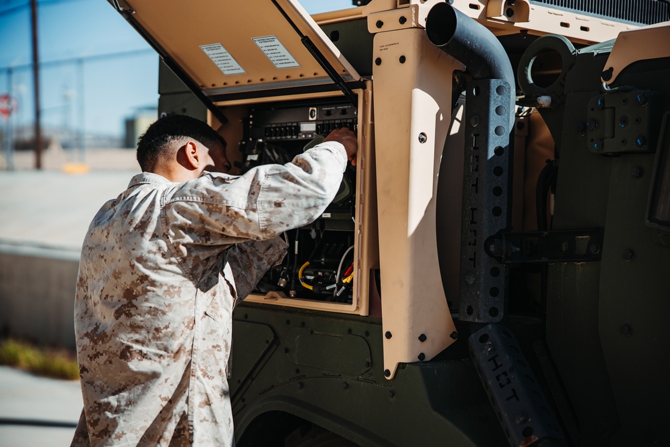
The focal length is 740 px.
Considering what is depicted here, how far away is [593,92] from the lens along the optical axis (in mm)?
2387

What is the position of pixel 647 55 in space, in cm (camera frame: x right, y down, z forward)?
(95, -51, 225)

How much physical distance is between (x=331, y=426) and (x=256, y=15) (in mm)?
1506

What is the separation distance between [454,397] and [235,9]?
156 cm

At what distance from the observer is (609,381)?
2.34m

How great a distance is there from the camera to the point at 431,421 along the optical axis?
7.94 ft

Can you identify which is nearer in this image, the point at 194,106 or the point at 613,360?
the point at 613,360

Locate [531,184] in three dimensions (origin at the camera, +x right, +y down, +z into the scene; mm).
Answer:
(770, -152, 2910)

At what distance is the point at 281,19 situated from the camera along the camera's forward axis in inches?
102

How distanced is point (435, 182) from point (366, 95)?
399 mm

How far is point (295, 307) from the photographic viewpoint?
2.94 m

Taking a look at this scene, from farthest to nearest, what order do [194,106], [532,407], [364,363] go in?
[194,106]
[364,363]
[532,407]

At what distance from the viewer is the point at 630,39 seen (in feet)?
7.47

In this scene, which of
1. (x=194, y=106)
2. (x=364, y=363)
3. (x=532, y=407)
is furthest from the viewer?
(x=194, y=106)

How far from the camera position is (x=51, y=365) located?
27.1 ft

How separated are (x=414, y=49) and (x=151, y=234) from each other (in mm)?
1039

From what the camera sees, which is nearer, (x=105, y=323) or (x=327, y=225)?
(x=105, y=323)

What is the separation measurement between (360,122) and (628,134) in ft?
2.89

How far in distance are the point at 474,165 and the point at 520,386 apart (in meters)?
0.73

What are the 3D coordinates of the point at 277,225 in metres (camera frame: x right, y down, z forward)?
(-0.18, 0.01, 2.32)

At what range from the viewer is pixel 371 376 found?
8.67ft

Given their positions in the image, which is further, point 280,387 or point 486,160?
point 280,387

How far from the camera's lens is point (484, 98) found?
2459 millimetres
